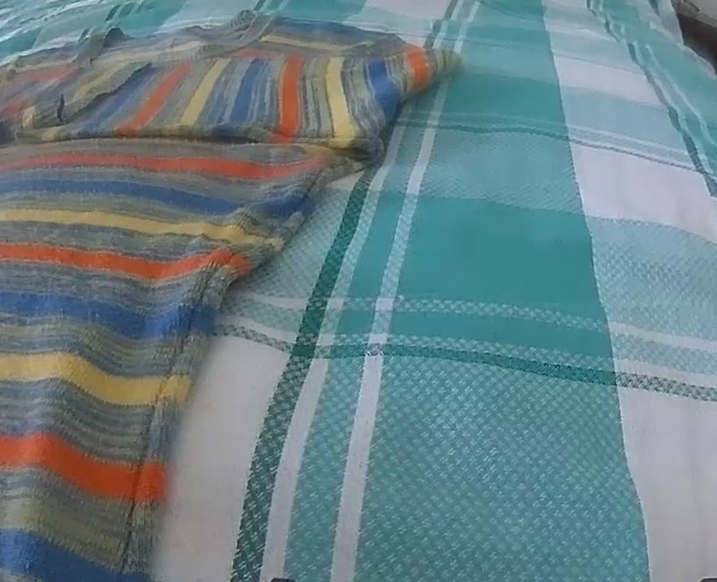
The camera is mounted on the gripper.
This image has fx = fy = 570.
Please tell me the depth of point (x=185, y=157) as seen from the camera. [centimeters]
26.0
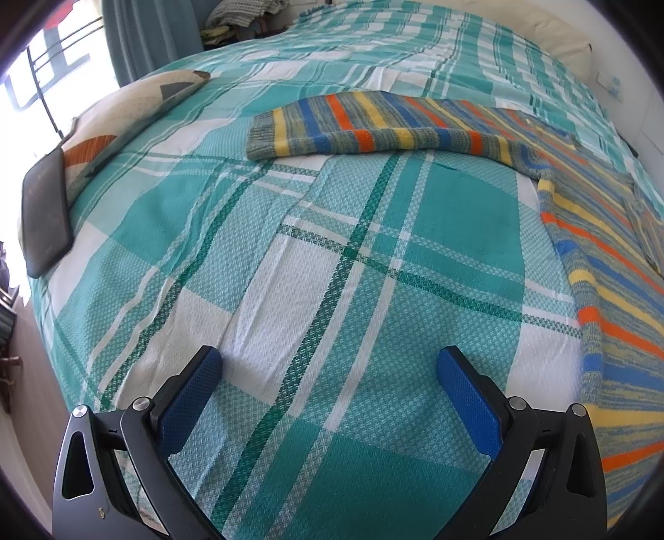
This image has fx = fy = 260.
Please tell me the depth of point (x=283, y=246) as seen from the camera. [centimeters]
11.8
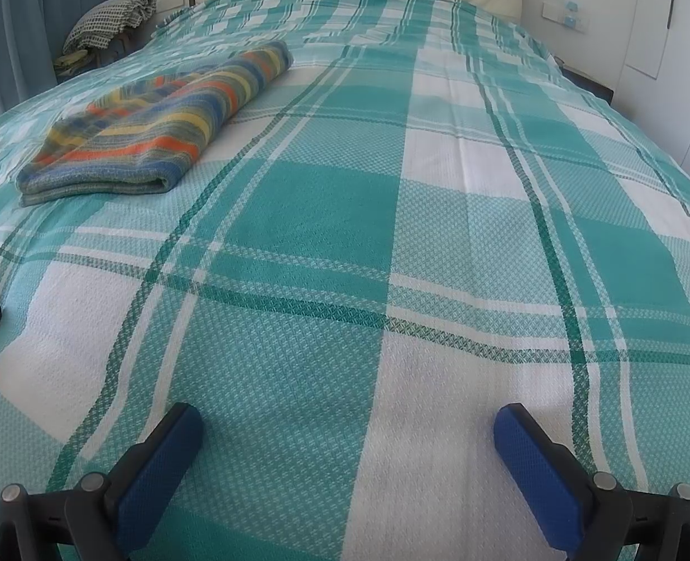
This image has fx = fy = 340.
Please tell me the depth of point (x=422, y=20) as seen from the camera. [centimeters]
92.2
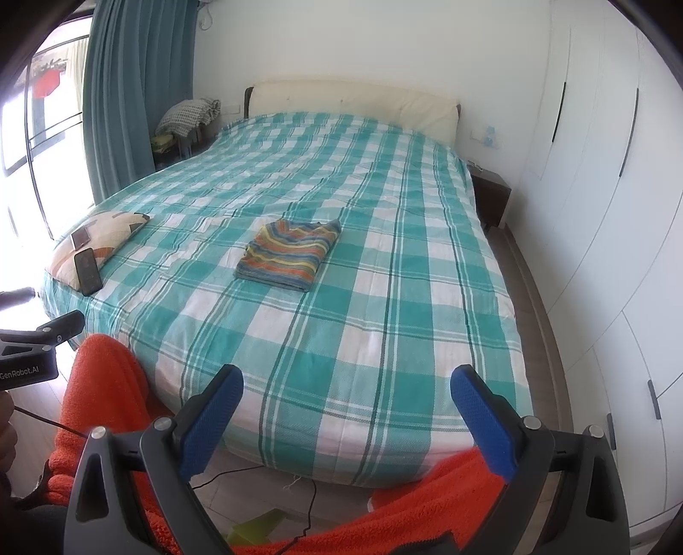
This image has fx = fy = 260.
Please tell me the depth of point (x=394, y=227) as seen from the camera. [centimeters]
75.8
